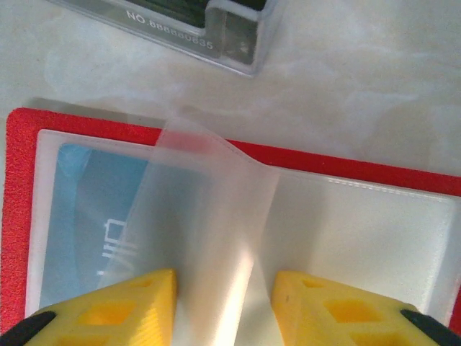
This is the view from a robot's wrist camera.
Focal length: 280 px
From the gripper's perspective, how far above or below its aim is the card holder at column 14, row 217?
17 mm up
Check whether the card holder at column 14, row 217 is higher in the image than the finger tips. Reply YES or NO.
YES
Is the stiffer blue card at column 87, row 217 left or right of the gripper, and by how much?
49 mm to the left
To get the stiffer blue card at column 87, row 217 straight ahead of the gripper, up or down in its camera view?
up
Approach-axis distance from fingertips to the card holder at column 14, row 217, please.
approximately 14 mm
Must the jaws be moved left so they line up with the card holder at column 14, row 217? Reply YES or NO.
YES
